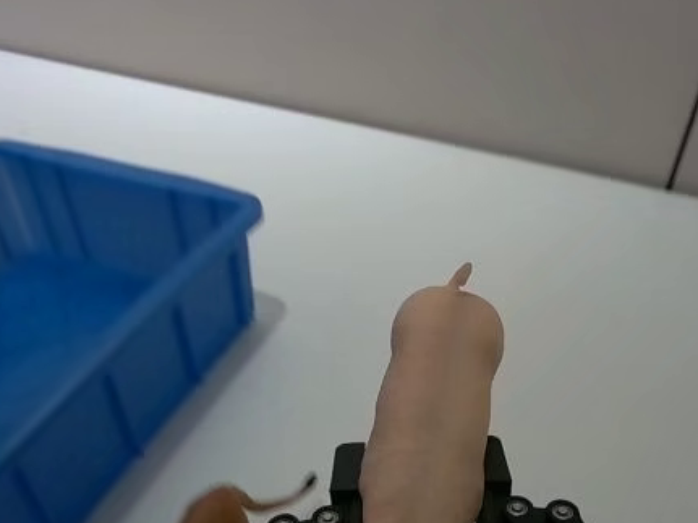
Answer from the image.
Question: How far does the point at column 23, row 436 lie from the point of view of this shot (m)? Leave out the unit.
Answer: 0.210

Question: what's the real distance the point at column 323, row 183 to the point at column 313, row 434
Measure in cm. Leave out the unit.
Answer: 23.9

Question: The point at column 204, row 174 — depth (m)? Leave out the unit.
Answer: 0.503

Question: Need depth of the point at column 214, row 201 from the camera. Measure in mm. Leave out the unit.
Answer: 337

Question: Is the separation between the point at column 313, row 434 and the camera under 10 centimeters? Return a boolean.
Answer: false

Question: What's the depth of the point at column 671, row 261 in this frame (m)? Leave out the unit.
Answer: 0.408

